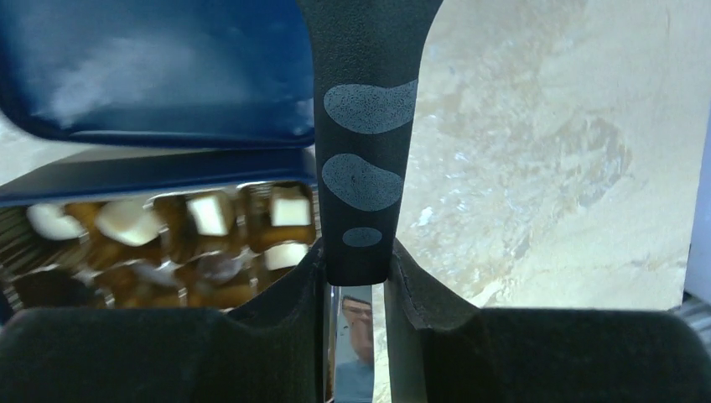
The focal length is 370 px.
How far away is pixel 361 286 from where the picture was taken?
12.6cm

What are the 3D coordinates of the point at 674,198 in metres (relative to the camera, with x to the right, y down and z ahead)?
(0.279, -0.008, 0.322)

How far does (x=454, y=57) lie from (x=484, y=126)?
53 millimetres

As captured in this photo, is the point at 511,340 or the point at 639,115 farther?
the point at 639,115

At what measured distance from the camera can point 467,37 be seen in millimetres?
234

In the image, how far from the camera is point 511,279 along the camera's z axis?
1.060ft

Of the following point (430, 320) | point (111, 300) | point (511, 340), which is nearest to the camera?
point (511, 340)

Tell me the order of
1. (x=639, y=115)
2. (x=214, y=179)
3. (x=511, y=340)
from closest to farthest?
(x=511, y=340), (x=214, y=179), (x=639, y=115)

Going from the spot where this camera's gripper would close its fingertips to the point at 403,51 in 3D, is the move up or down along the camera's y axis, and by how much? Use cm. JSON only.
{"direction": "up", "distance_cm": 4.7}

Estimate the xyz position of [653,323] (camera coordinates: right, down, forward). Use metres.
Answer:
(0.027, 0.011, 0.034)

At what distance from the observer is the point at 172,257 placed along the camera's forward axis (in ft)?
0.67

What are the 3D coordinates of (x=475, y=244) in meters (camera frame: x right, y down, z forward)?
(0.094, 0.031, 0.301)

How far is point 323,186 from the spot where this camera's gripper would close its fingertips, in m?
0.06

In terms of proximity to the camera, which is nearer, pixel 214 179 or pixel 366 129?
pixel 366 129

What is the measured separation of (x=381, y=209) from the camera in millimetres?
101

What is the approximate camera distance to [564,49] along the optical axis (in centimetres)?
24.9

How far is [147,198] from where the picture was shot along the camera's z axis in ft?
0.63

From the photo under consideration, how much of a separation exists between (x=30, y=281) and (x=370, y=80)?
0.24 meters

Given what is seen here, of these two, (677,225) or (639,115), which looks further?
(677,225)

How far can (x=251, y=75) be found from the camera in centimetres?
21.9

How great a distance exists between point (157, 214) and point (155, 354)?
7.53 inches

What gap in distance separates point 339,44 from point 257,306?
57mm

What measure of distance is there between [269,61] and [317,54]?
16.4 centimetres

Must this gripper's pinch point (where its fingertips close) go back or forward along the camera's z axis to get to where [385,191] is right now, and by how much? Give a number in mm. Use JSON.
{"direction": "back", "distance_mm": 53}

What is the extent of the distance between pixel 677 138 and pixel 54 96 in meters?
0.45

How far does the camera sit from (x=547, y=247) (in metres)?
0.32

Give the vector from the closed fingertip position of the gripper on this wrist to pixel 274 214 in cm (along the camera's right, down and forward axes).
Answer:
(-5.1, -1.1, 6.7)
